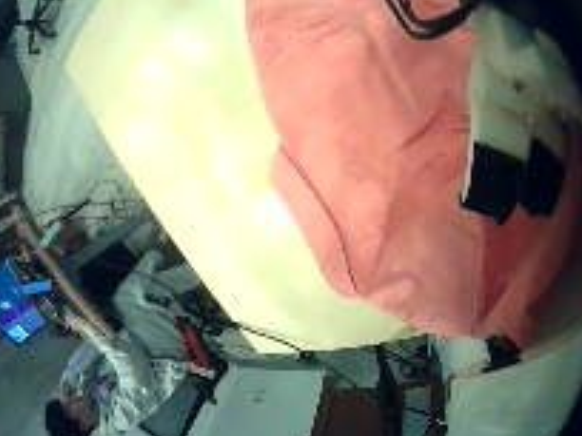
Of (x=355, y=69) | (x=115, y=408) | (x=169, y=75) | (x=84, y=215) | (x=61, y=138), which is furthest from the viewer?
(x=84, y=215)

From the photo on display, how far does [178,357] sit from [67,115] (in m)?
2.045

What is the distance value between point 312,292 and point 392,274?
146mm

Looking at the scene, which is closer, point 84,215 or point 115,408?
point 115,408

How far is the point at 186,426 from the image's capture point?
2.473 ft

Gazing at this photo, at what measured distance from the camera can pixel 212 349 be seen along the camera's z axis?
3.541 feet

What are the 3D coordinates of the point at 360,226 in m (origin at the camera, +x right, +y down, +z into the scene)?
(0.073, 0.008, 0.225)

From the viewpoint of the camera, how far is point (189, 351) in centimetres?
92.4

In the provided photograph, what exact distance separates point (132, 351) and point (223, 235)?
2.784 ft

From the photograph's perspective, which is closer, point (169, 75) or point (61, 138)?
point (169, 75)

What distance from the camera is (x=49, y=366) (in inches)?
25.12

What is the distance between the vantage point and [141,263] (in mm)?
917

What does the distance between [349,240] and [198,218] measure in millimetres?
221

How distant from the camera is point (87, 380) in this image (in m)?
0.559

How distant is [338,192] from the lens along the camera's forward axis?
0.221m

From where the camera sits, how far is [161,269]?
3.242 ft

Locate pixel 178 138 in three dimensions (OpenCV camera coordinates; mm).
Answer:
(-149, -116, 260)

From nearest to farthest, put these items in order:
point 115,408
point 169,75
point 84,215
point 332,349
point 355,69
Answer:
point 355,69 < point 169,75 < point 332,349 < point 115,408 < point 84,215

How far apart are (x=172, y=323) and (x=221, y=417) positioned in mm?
1235

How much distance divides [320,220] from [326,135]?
0.093 meters

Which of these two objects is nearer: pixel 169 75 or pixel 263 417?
pixel 169 75

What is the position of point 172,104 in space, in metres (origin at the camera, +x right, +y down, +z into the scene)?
(-0.148, -0.160, 0.240)

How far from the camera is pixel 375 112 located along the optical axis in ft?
0.547
